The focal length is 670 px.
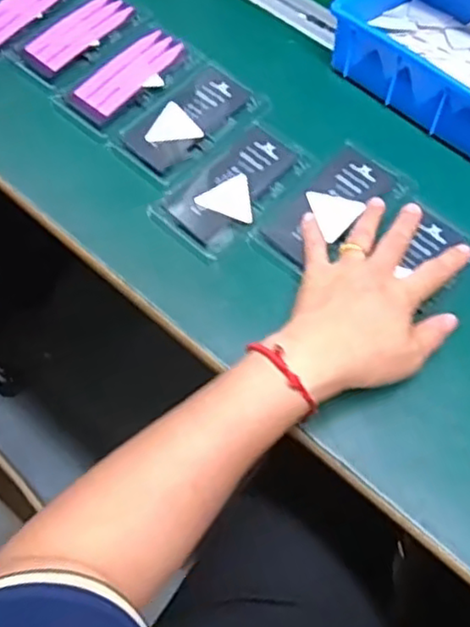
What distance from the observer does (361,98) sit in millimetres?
574

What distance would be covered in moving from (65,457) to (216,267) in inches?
34.21

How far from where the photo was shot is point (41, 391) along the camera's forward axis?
123.8 cm

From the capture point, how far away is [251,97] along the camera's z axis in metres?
0.574

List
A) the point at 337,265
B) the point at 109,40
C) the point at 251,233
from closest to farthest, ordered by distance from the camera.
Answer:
the point at 337,265 → the point at 251,233 → the point at 109,40

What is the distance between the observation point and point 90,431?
1293 mm

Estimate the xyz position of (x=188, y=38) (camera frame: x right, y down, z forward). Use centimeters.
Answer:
(-4.4, -25.9, 62.3)

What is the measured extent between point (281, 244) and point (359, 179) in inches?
3.43

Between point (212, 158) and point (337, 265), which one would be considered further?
point (212, 158)

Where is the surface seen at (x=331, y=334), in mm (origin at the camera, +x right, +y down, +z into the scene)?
(62, 13, 426)

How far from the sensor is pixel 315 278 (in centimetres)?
47.1

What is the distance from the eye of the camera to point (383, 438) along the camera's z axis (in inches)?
18.02

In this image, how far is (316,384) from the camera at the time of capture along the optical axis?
41.4 centimetres

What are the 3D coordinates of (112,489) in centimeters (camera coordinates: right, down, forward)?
(-6.9, 9.8, 38.3)

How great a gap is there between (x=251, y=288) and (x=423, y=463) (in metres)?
0.175

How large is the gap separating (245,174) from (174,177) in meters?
0.057

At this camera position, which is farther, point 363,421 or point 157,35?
point 157,35

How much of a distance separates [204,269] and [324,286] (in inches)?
4.14

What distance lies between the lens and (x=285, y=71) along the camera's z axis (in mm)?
591

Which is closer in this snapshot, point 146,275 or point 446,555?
point 446,555

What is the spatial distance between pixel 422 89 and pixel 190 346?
0.278m

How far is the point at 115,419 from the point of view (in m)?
1.320

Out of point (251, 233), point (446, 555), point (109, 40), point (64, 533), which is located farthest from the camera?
point (109, 40)
